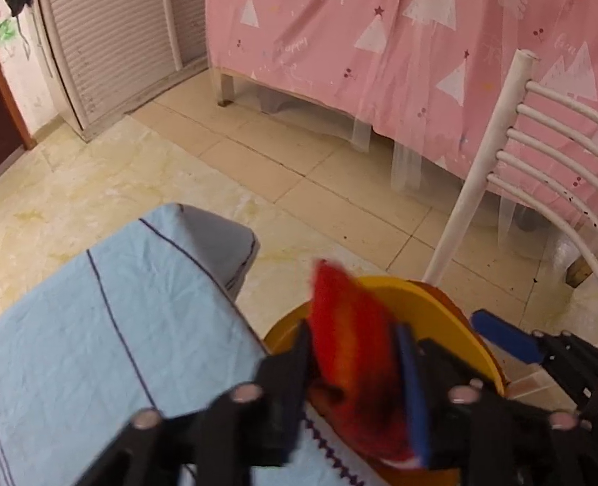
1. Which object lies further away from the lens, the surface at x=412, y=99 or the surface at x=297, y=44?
the surface at x=297, y=44
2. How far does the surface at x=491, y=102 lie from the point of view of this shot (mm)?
862mm
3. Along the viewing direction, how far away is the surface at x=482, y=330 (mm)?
190mm
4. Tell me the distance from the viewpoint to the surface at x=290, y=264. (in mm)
1130mm
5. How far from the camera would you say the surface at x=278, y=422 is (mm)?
75mm
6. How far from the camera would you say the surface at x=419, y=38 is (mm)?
895mm
